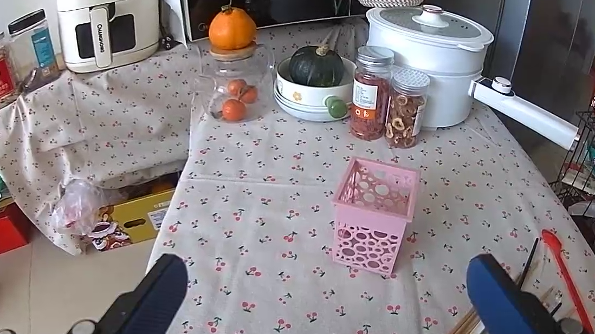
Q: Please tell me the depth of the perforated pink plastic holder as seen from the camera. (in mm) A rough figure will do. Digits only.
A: 298
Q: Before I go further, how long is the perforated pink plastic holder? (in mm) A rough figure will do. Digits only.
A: 121
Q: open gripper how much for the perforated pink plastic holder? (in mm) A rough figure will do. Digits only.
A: 71
